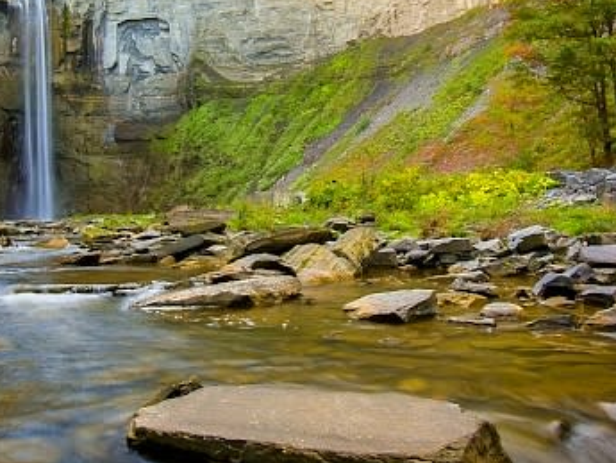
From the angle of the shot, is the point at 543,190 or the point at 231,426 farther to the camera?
the point at 543,190

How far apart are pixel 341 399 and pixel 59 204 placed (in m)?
47.1

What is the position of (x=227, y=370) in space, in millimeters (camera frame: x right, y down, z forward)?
(-596, 1030, 5233)

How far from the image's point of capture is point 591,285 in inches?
322

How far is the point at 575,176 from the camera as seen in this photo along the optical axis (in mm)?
16776

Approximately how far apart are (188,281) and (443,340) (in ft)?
16.6

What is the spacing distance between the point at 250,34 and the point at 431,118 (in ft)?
68.9

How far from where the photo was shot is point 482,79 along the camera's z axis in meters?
34.1

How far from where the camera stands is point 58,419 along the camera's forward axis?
4085 millimetres

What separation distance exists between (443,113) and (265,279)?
87.1ft

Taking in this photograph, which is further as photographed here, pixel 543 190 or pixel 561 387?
pixel 543 190

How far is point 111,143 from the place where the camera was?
49.8 m

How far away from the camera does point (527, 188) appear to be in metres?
17.7

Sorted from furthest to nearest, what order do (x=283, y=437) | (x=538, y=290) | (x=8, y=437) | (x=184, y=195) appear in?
1. (x=184, y=195)
2. (x=538, y=290)
3. (x=8, y=437)
4. (x=283, y=437)

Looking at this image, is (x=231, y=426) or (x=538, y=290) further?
(x=538, y=290)

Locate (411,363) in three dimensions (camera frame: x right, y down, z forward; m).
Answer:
(0.78, 0.99, 5.36)

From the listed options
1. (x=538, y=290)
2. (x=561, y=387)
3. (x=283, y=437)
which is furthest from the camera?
(x=538, y=290)

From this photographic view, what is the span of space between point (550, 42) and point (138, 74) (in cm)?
3742

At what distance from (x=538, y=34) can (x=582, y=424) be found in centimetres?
1712

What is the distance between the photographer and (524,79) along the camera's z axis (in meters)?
20.7

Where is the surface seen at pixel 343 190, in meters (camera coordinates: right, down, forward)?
(1.08, -1.25, 21.66)

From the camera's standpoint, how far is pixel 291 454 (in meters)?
3.00

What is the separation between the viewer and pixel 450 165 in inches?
1094
